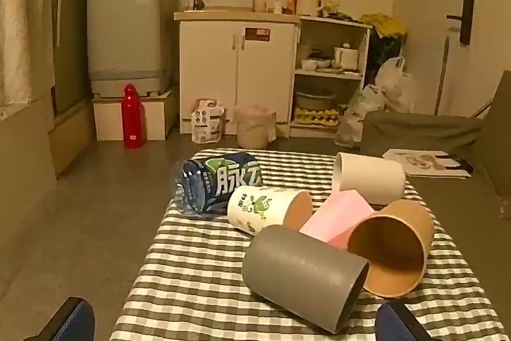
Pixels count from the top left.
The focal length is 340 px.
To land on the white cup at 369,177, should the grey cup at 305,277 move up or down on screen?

up

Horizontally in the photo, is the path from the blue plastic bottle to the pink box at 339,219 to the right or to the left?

right

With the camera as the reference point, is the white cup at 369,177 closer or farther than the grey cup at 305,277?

farther

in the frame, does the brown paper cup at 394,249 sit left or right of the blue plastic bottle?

right

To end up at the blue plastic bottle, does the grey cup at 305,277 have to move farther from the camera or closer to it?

farther

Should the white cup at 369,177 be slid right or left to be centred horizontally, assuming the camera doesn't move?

left

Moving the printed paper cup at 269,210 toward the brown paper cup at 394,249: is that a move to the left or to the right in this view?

right

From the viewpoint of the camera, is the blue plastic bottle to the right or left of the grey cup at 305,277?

left

